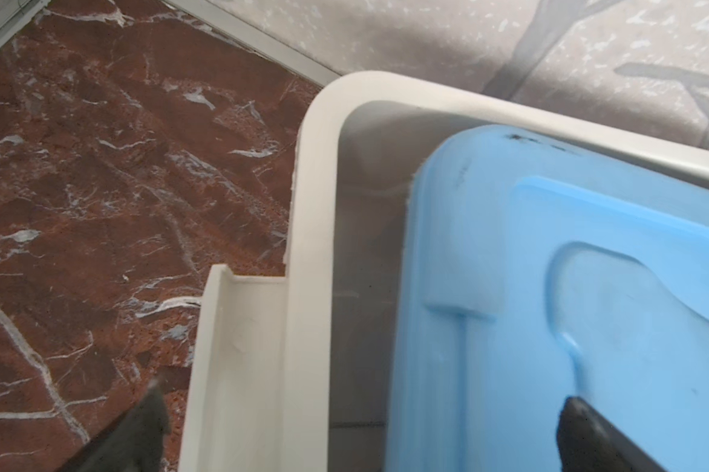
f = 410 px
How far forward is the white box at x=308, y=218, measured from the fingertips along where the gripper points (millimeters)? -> 47 millimeters
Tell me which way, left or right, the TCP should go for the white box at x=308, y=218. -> Left
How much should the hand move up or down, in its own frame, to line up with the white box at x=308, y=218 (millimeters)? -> Up 24 millimeters
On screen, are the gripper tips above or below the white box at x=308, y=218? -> Below
